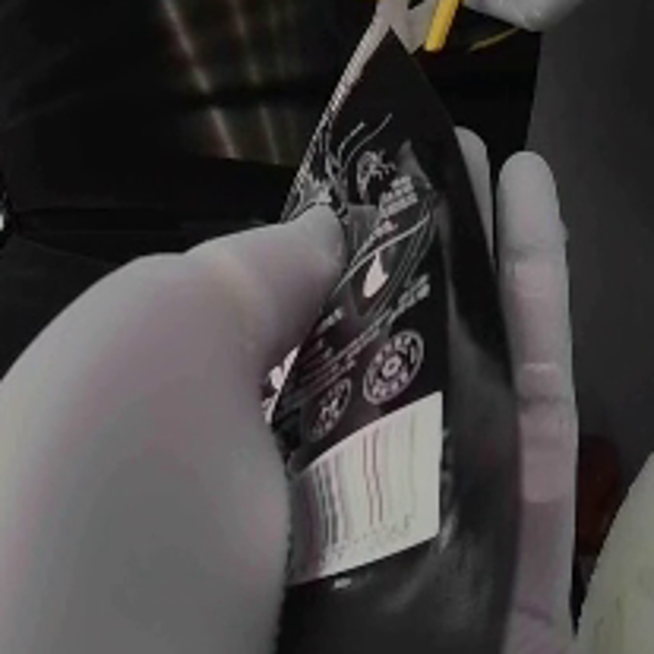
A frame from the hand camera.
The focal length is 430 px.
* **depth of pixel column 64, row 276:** 111.5cm.
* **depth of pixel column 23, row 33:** 92.5cm.
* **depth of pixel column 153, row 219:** 122.3cm.
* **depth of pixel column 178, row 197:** 119.1cm.
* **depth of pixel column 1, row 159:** 115.2cm.
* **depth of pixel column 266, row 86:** 100.9cm.
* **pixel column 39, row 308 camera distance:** 101.4cm.
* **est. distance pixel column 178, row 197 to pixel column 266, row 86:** 38.6cm.
